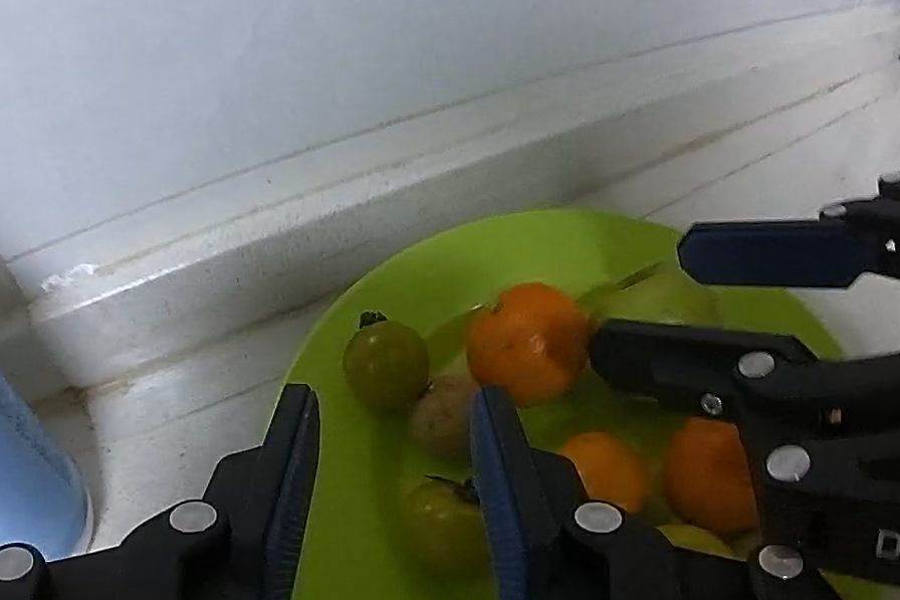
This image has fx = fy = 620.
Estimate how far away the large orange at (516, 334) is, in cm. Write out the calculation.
Physical size ≈ 3.9 cm
Opposite edges: (477, 313), (583, 371)
Apparent size = √((583 − 477)² + (371 − 313)²) = 121 px
Distance = focal length × physical size / apparent size = 620 × 3.9 / 121 = 20.0 cm
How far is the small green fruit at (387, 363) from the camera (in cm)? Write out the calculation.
Physical size ≈ 3.0 cm
Opposite edges: (359, 402), (413, 329)
Apparent size = √((413 − 359)² + (402 − 329)²) = 91 px
Distance = focal length × physical size / apparent size = 620 × 3.0 / 91 = 20.4 cm
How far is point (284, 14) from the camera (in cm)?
18.6
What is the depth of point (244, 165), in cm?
21.5
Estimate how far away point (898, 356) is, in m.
0.08
